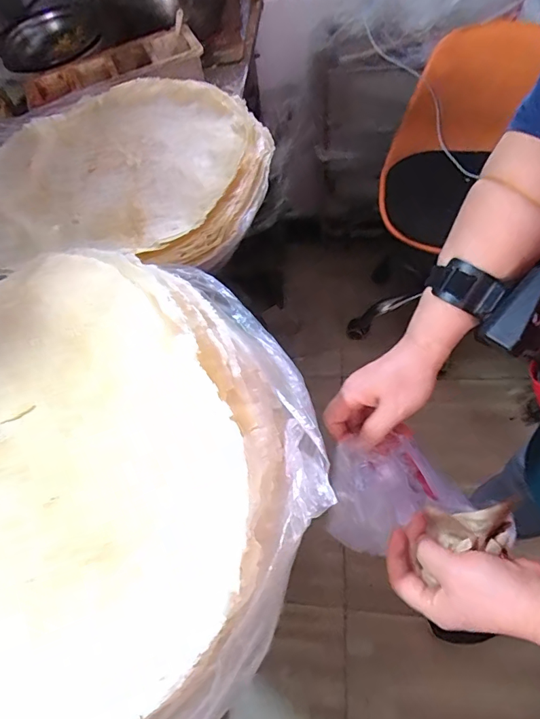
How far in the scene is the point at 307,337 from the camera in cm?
141.5

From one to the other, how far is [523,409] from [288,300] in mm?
727

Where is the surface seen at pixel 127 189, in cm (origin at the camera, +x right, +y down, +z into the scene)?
(-17.2, -20.4, 52.2)

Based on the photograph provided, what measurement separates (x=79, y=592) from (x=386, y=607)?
0.925 m

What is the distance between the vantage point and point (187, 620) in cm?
25.4

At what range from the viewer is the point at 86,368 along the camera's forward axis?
0.353 metres

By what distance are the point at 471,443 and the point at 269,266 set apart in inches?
30.36

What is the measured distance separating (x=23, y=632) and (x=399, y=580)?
28.0 cm

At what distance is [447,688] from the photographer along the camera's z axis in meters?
0.941

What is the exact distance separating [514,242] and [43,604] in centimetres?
43.6

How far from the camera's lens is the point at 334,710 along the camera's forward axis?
3.047 feet

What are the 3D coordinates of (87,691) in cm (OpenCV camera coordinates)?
(-10.0, 18.1, 24.1)

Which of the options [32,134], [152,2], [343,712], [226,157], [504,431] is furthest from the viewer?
[504,431]

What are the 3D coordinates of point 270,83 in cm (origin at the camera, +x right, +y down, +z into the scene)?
(-0.1, -65.6, 104.1)

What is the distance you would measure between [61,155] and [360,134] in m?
0.802

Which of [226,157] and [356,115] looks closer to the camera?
[226,157]

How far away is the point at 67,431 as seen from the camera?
34.3 centimetres

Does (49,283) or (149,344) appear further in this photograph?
(49,283)

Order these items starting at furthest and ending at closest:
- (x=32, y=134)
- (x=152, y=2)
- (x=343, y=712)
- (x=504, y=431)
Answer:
(x=504, y=431) > (x=343, y=712) > (x=152, y=2) > (x=32, y=134)

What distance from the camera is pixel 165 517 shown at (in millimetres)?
294

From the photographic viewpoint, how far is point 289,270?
4.703 feet

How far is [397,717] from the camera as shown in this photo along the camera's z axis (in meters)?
0.921

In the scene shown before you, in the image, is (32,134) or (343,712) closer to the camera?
(32,134)
